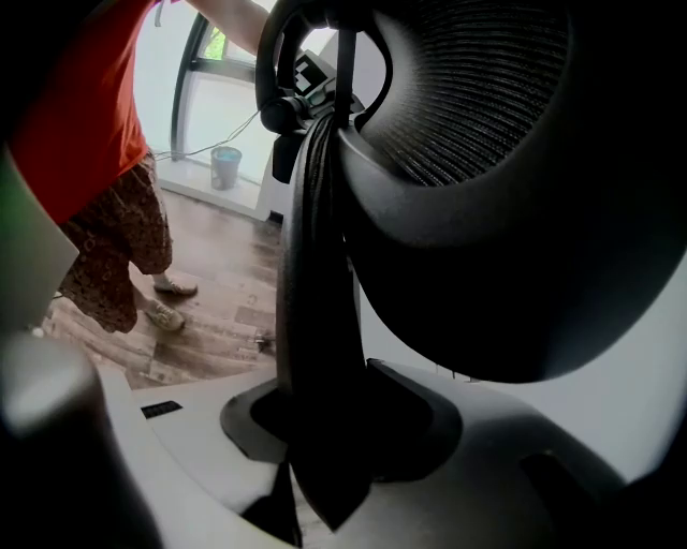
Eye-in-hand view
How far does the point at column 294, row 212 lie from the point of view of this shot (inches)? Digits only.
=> 3.1
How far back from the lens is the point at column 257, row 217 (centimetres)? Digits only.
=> 114.7
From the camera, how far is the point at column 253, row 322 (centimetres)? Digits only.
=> 82.0
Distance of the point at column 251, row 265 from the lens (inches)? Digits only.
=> 38.4
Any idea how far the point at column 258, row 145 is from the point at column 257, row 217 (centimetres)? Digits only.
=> 54.1
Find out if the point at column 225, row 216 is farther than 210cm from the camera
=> No
